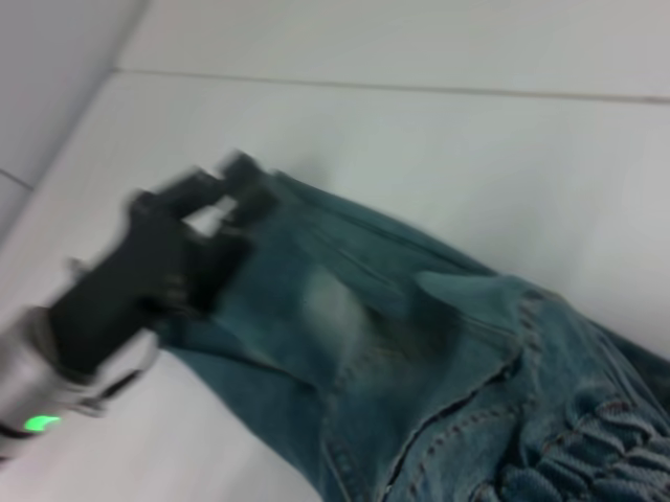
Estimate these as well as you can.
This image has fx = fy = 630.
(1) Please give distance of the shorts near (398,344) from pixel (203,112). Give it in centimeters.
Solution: 41
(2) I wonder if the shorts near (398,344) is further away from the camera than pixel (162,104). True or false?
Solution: false
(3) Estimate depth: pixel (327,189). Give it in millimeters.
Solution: 533
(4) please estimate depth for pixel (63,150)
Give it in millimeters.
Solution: 849
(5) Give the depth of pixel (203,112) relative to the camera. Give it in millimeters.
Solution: 699
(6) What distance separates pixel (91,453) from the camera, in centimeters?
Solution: 55
